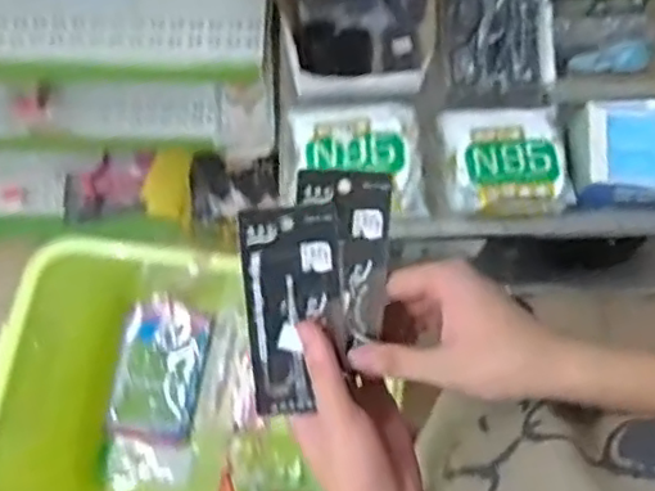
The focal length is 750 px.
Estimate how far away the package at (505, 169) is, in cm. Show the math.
Endpoints: (440, 162), (567, 162)
Actual size ~ 14.9 cm
Size in pixels = 567 - 440 = 127 px
Depth = focal length * actual size / size in pixels = 750 * 14.9 / 127 = 88.0 cm
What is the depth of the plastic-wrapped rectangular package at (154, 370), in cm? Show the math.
Endpoints: (176, 298), (144, 442)
Actual size ~ 23.9 cm
Size in pixels = sqrt((176 - 144)**2 + (442 - 298)**2) = 148 px
Depth = focal length * actual size / size in pixels = 750 * 23.9 / 148 = 121.1 cm
